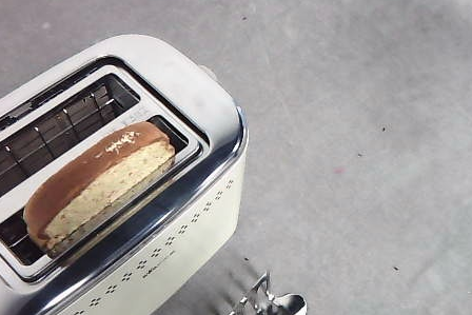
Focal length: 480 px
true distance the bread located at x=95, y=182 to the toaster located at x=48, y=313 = 3.6 in.
